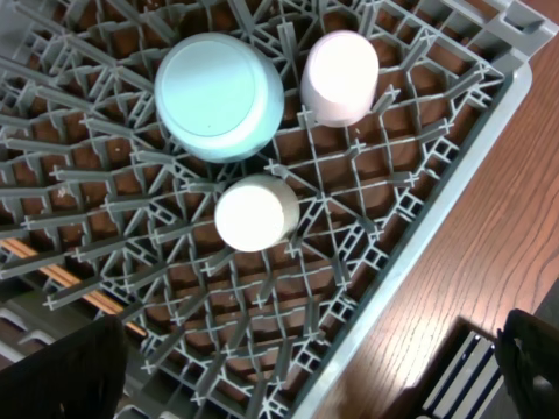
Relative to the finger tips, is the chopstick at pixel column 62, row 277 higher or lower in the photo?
Higher.
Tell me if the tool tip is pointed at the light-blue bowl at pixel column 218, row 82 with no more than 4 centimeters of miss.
No.
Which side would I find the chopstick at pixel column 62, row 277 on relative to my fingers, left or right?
Left.
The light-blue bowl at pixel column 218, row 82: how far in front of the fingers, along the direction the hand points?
26 centimeters.
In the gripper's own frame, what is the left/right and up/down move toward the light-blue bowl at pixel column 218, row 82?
Left: 8 centimeters and up: 4 centimeters.
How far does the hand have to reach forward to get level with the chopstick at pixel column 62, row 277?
27 centimeters.
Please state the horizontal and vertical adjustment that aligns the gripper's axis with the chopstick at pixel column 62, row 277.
Left: 27 centimeters and down: 17 centimeters.
